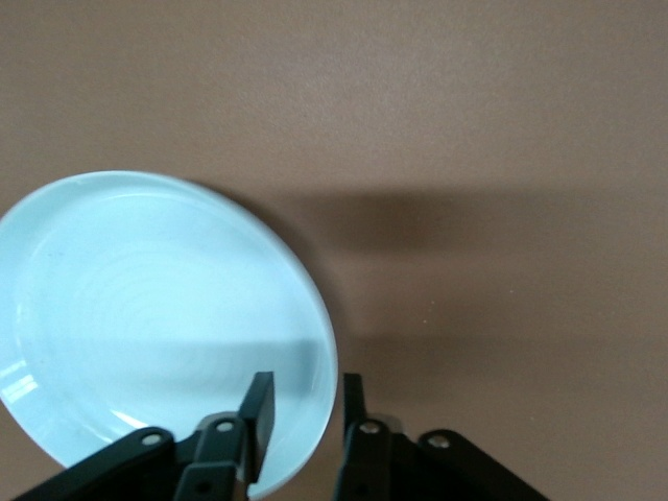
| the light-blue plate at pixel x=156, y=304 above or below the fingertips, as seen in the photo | above |
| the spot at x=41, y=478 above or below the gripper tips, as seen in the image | below |
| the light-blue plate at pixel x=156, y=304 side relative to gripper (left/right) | left |
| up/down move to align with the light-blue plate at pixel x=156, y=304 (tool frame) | 3.2 cm up |
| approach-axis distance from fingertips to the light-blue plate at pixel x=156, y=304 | 3.2 cm |
